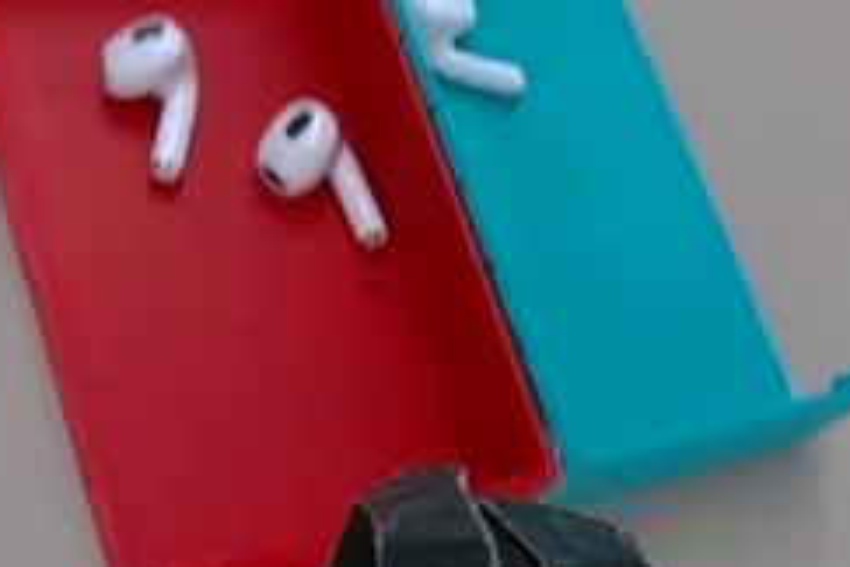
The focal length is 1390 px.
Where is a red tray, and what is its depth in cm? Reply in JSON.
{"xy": [253, 369], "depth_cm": 25.9}
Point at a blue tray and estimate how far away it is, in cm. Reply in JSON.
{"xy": [652, 351], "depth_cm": 28.6}
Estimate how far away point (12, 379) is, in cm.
25.0
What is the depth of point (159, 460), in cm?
24.9
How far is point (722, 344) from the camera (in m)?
0.290
